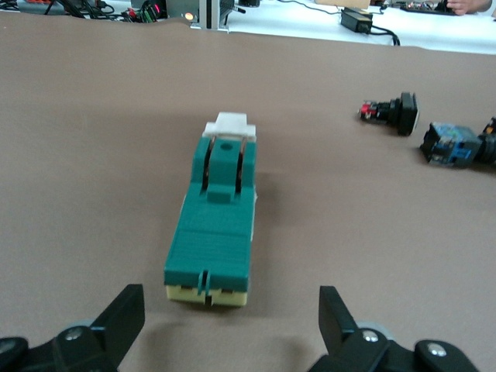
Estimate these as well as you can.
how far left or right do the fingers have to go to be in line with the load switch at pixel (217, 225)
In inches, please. 0.3 left
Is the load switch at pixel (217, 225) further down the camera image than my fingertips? no
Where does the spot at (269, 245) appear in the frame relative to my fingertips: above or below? above
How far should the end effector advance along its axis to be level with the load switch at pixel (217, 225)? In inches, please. 0.5
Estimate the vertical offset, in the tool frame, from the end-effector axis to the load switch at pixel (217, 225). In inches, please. 1.6 up
